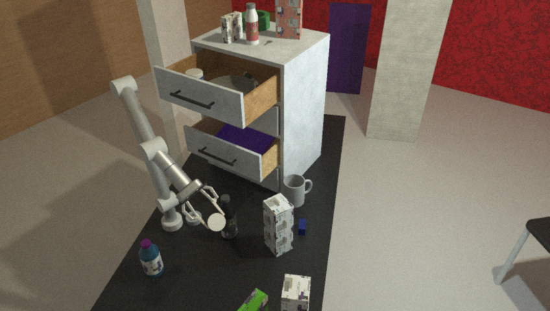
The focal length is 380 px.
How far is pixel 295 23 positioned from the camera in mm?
1330

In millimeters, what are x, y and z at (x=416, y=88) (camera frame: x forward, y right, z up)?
(2739, 1018, 482)

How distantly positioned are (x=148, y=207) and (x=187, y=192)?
156.4 cm

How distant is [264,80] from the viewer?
4.625 ft

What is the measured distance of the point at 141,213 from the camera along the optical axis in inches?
95.96

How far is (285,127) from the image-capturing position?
1.34m

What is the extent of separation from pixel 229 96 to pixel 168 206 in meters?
0.47

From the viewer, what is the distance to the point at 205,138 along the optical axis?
1414 millimetres

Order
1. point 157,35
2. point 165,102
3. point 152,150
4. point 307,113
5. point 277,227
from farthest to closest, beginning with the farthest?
1. point 165,102
2. point 157,35
3. point 307,113
4. point 277,227
5. point 152,150

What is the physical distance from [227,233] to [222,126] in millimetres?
522

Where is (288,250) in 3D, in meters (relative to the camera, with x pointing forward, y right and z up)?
(1.318, 0.048, -0.329)

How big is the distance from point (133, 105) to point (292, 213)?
0.58 metres

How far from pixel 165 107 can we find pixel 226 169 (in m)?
0.92

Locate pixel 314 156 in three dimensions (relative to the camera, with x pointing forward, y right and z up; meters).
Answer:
(1.684, 0.173, -0.004)

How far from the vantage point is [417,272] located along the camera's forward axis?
2.07 m

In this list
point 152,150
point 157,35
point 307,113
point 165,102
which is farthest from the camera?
point 165,102

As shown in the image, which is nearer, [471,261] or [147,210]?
[471,261]

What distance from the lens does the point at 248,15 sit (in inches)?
49.94

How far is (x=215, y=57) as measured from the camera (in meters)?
1.47

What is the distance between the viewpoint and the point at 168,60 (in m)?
2.22

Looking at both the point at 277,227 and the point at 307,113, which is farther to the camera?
the point at 307,113

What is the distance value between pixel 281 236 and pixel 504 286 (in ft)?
4.79

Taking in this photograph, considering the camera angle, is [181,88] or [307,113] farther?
[307,113]
